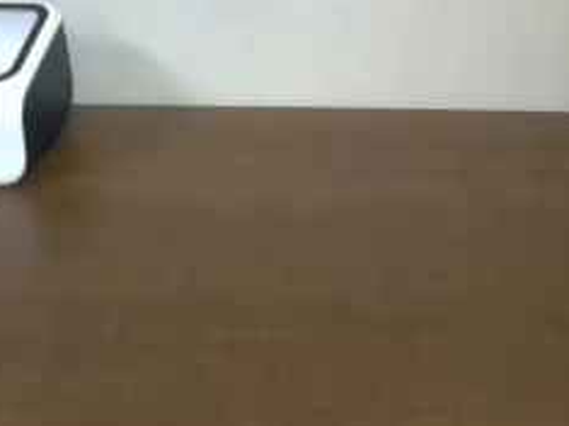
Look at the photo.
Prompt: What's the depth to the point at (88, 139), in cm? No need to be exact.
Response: 60 cm

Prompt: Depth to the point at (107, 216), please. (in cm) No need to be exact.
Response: 50 cm

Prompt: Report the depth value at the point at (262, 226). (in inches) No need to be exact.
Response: 19 in

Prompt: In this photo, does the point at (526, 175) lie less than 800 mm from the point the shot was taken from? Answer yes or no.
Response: yes

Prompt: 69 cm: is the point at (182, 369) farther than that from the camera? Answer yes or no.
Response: no

